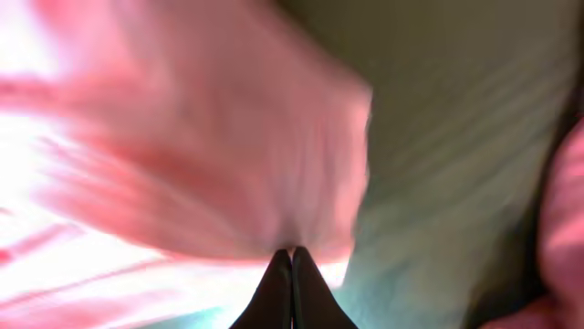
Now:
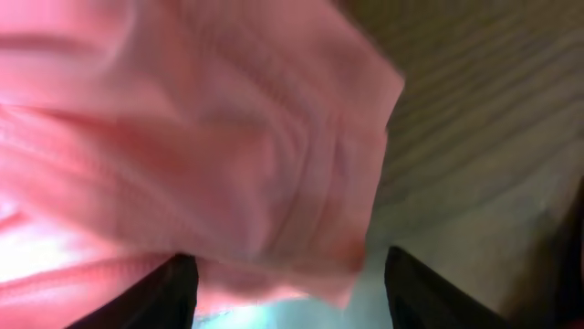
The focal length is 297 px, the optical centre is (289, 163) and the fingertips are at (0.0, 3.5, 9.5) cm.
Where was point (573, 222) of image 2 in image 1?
[532, 216]
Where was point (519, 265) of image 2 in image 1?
[487, 254]
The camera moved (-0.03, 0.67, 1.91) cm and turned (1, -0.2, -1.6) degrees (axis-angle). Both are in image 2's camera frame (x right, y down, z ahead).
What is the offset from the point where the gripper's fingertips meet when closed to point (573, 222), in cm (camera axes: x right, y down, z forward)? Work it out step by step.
Same point in image 1: (532, 216)
Lens distortion: small
Corrected for the turn = (532, 216) rotated by (-1, 0.2, 1.6) degrees = (533, 228)
Shift in x = 533 - 573 = -40 px
Pixels from centre = 533 - 289 = 244 px
Depth = (focal length * move right - pixels from centre * move ahead) / shift = (297 * (-0.03) - 244 * 1.91) / (-40) = (-8.91 - 466.04) / (-40) = -474.95 / (-40) = 11.9 cm
Right of the camera = (x - centre x) * depth / focal length = (573 - 289) * 11.9 / 297 = 11.4 cm
Down from the camera = (y - centre y) * depth / focal length = (222 - 163) * 11.9 / 297 = 2.4 cm
Offset = (right, down, depth) - fingertips = (11.4, 2.4, 11.9) - (0.0, 3.5, 9.5) = (11.4, -1.1, 2.4) cm
Between the fingers? no
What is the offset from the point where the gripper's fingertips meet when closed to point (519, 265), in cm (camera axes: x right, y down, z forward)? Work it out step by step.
Same point in image 1: (487, 254)
Lens distortion: small
Corrected for the turn = (487, 254) rotated by (-1, 0.2, 1.6) degrees = (487, 265)
Shift in x = 487 - 519 = -32 px
Pixels from centre = 487 - 289 = 198 px
Depth = (focal length * move right - pixels from centre * move ahead) / shift = (297 * (-0.03) - 198 * 1.91) / (-32) = (-8.91 - 378.18) / (-32) = -387.09 / (-32) = 12.1 cm
Right of the camera = (x - centre x) * depth / focal length = (519 - 289) * 12.1 / 297 = 9.4 cm
Down from the camera = (y - centre y) * depth / focal length = (265 - 163) * 12.1 / 297 = 4.2 cm
Offset = (right, down, depth) - fingertips = (9.4, 4.2, 12.1) - (0.0, 3.5, 9.5) = (9.4, 0.7, 2.6) cm
Between the fingers? no
